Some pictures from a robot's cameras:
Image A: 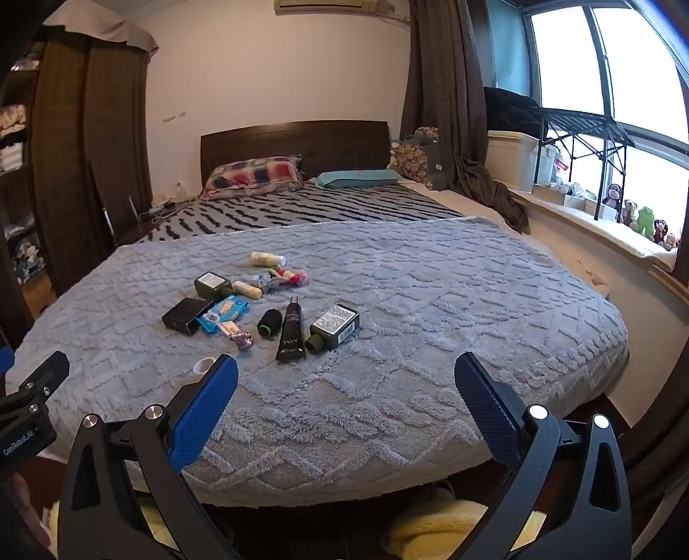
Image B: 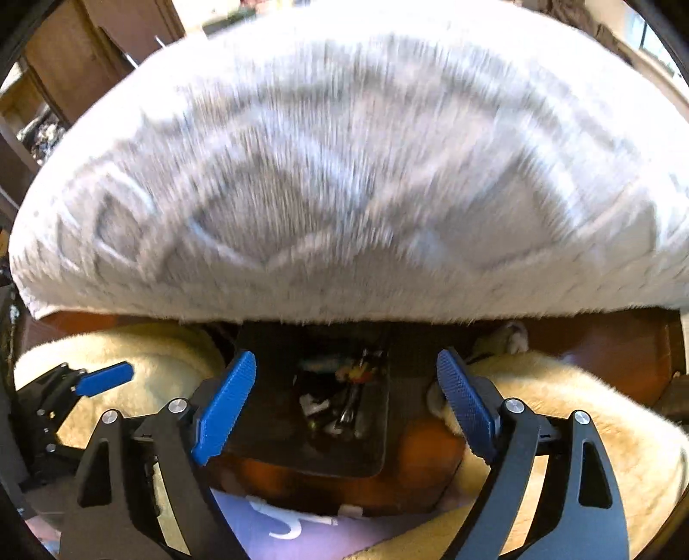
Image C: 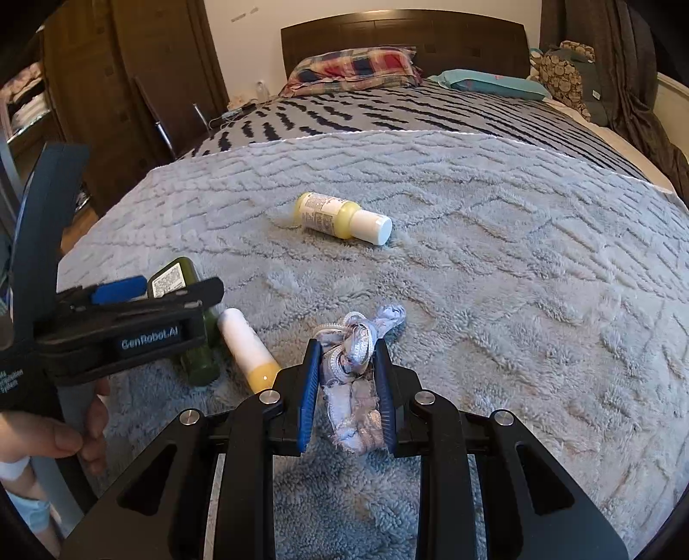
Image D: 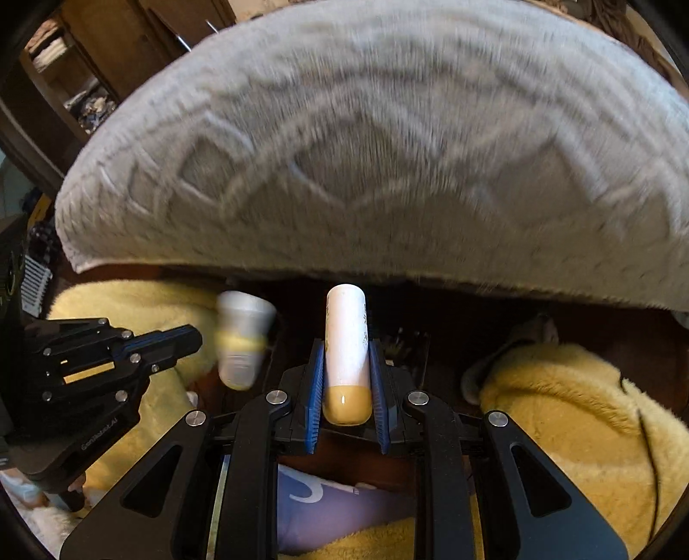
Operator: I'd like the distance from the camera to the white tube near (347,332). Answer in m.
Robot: around 0.113 meters
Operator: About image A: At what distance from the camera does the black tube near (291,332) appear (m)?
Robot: around 0.349 meters
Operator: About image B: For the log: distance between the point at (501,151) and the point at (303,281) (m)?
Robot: around 0.110 meters
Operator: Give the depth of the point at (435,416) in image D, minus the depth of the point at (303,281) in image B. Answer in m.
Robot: -0.071 meters
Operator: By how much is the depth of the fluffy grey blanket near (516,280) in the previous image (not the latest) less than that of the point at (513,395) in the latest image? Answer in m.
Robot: 0.093 meters
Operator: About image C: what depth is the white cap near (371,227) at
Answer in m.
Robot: around 0.192 meters
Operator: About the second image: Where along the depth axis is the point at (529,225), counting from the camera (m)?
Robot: around 0.088 meters
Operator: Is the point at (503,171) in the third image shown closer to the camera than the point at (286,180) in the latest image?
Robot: no
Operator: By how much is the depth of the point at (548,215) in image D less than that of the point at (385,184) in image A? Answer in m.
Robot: 1.561 meters
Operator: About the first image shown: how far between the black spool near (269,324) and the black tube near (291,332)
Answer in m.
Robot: around 0.037 meters
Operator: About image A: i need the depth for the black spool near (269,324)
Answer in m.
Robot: around 0.362 meters
